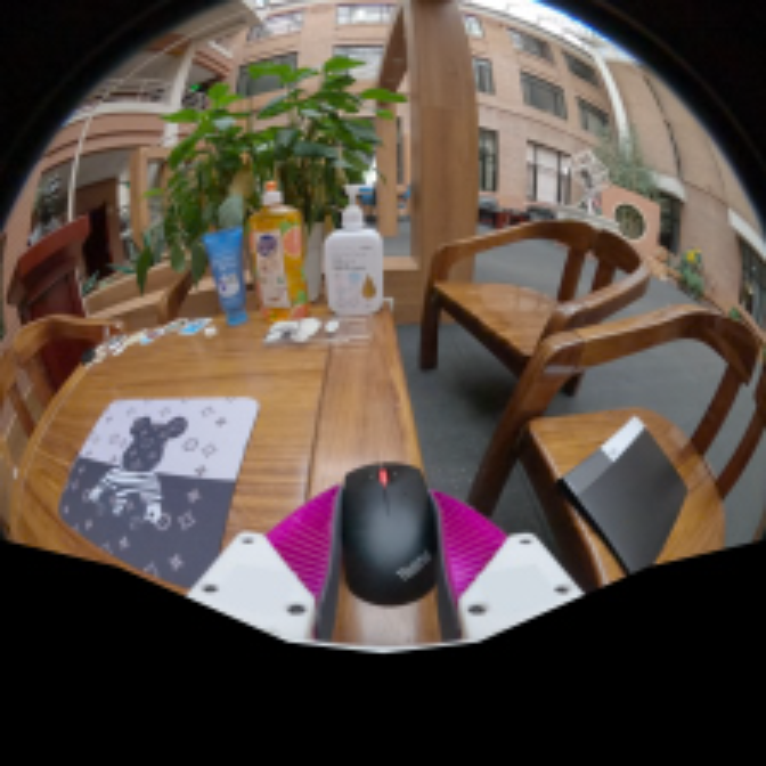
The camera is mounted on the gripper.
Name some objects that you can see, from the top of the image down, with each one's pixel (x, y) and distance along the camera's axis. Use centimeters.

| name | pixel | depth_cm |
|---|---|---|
| blue tube | [223, 251] | 38.3 |
| white pump bottle | [353, 254] | 39.6 |
| orange dish soap bottle | [278, 271] | 39.7 |
| wooden chair | [172, 299] | 74.0 |
| wooden chair | [511, 323] | 82.5 |

